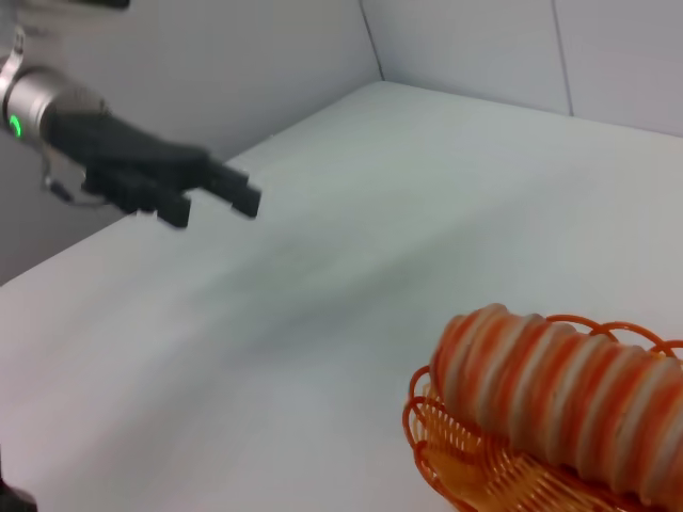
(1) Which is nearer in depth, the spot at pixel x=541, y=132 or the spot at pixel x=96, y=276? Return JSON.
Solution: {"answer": "spot at pixel x=541, y=132"}
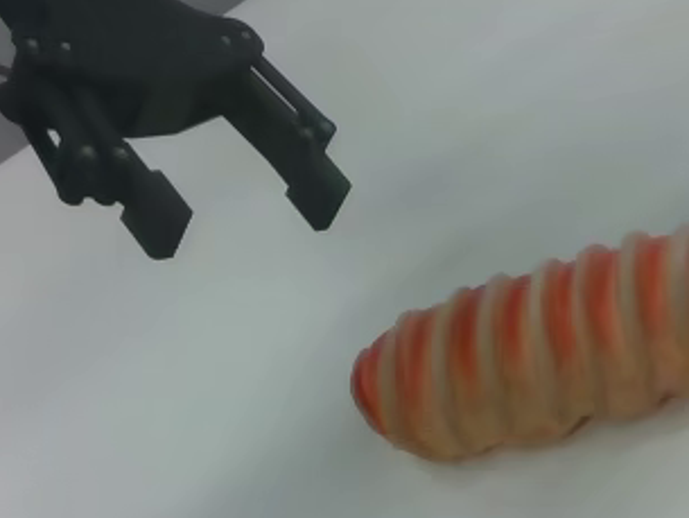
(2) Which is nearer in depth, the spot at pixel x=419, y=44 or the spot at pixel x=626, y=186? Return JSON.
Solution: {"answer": "spot at pixel x=626, y=186"}
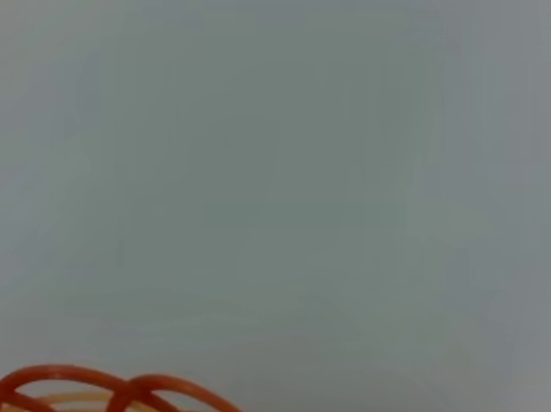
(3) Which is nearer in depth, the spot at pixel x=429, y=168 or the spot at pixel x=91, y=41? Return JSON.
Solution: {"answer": "spot at pixel x=429, y=168"}
